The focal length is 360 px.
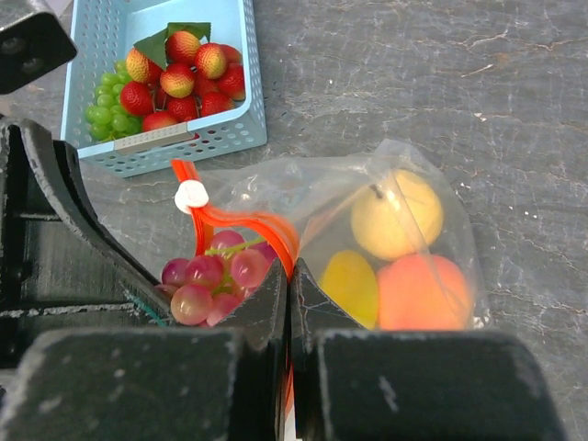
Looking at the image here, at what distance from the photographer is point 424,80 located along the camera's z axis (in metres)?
0.388

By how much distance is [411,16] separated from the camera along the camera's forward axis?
1.363 feet

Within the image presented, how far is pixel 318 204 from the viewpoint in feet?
1.169

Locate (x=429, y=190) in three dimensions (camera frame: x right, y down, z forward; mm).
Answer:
(128, -29, 336)

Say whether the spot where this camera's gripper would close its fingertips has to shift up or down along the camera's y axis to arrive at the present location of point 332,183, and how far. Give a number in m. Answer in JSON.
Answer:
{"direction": "up", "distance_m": 0.055}

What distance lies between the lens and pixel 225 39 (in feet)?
1.522

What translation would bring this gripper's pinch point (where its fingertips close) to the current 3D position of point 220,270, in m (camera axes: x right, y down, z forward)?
(-0.034, 0.007, 0.027)

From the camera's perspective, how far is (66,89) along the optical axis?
0.385 meters

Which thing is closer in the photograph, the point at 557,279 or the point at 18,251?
the point at 18,251

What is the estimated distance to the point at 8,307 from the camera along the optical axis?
135 millimetres

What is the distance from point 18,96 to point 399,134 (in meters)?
0.547

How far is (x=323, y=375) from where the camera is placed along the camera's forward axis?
0.108 feet

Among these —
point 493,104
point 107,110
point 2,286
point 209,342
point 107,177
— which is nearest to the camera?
point 209,342

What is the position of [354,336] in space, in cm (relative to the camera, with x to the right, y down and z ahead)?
(0.6, 1.1, 3.4)

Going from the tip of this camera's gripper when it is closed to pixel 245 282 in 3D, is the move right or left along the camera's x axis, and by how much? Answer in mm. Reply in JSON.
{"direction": "left", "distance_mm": 22}

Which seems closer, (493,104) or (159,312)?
(159,312)

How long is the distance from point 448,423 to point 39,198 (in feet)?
0.543

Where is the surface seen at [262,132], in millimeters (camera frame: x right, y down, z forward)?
(-34, -95, 384)

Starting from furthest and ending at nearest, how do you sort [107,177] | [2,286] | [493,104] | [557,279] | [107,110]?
[107,177] → [107,110] → [493,104] → [557,279] → [2,286]

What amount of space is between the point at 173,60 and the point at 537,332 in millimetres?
441

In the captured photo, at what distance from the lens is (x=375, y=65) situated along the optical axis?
0.406 m

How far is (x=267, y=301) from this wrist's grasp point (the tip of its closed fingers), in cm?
5.3

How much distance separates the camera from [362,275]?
12.55 inches

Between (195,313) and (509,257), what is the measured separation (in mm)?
287

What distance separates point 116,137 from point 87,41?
0.129 meters

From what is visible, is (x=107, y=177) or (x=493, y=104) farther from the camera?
(x=107, y=177)

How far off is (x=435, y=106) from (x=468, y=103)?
0.033 meters
